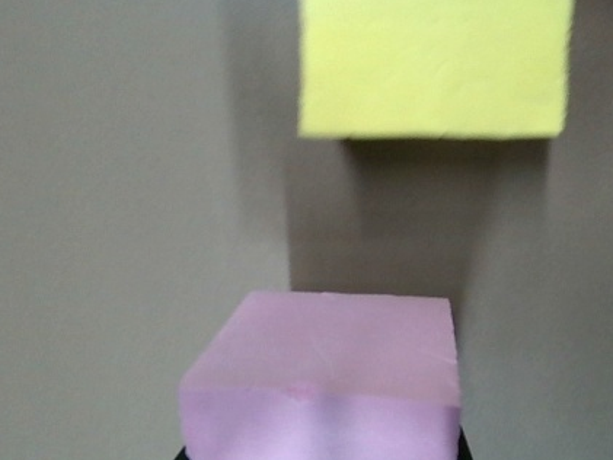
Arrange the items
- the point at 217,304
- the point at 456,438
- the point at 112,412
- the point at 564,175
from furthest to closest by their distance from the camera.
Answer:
the point at 112,412 → the point at 217,304 → the point at 564,175 → the point at 456,438

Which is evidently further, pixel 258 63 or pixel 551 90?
pixel 258 63

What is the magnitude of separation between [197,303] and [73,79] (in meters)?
0.092

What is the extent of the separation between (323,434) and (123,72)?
147 mm

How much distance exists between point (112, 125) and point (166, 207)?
0.034 metres

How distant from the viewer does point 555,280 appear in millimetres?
196

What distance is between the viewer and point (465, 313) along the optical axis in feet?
0.675

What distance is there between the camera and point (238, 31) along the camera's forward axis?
19.4 cm

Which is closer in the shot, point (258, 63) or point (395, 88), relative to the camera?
point (395, 88)

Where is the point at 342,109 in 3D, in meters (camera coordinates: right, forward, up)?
(0.009, 0.134, 0.028)

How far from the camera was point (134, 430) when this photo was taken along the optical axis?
246 millimetres

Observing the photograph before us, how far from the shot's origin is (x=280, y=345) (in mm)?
138

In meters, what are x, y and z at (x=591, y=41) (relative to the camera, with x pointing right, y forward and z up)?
(0.092, 0.174, 0.061)

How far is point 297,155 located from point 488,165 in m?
0.066

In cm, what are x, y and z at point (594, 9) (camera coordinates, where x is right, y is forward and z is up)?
(9.1, 17.2, 7.0)

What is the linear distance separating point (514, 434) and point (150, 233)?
0.163m

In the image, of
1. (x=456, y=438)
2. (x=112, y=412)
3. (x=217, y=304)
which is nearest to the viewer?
(x=456, y=438)

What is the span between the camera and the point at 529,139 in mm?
185

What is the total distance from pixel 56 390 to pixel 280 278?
0.371ft

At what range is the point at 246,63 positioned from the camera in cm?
19.7

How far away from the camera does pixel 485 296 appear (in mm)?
203

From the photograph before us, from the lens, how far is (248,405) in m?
0.119
